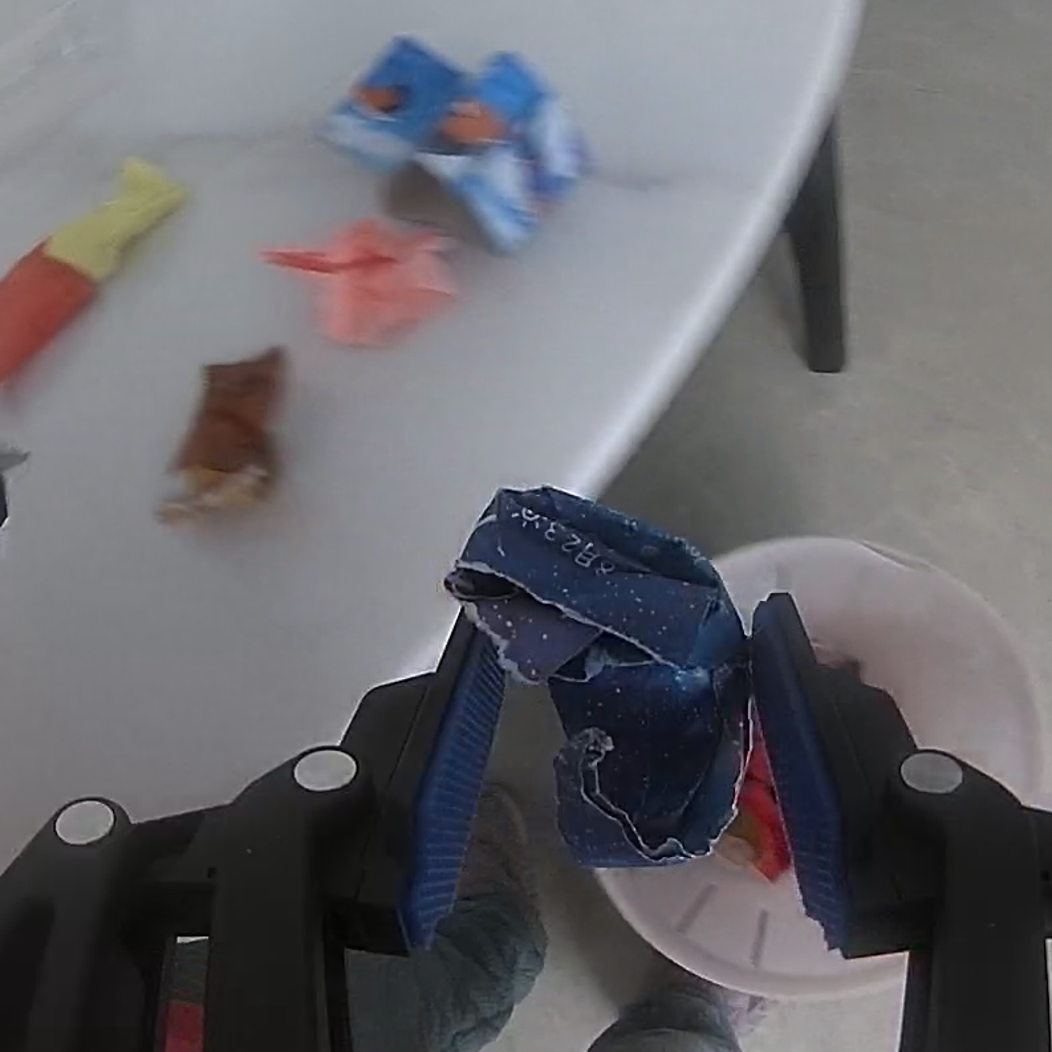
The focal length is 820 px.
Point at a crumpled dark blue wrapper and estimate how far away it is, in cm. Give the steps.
Pixel: (629, 670)
Edges: (550, 698), (737, 611)
Apparent size = sqrt((737 - 550)**2 + (698 - 611)**2) = 206 px
Real size ~ 2.8 cm
Depth = focal length * real size / apparent size = 820 * 2.8 / 206 = 11.1 cm
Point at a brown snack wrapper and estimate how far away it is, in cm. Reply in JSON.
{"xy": [231, 438], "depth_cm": 22.7}
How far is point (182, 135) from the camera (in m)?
0.320
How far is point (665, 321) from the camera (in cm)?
23.3
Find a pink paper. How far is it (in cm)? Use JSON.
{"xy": [377, 279], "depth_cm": 24.1}
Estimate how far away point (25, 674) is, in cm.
22.5
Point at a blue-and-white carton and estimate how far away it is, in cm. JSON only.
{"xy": [470, 139], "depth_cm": 22.6}
